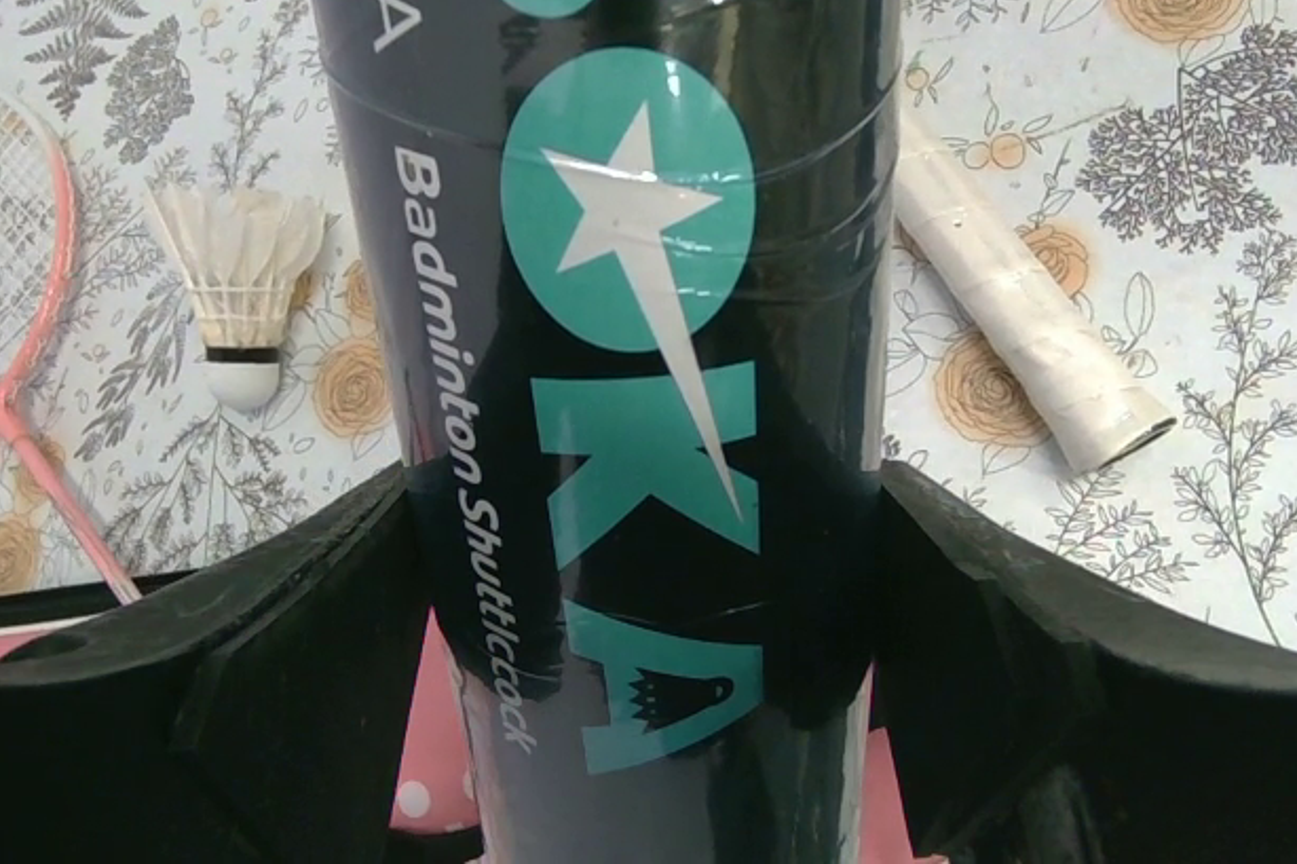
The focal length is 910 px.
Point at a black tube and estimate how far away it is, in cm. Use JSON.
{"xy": [607, 17], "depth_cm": 7.6}
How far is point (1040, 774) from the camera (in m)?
0.07
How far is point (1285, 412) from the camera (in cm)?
26.3
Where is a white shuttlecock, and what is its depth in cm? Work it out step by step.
Position in the image: (239, 235)
Edge pixels: (236, 191), (236, 408)
Size in the image = 408 - 191 = 217 px
Real size: about 8.4 cm
Depth = focal length * real size / size in the image = 910 * 8.4 / 217 = 35.2 cm
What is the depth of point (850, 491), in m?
0.11
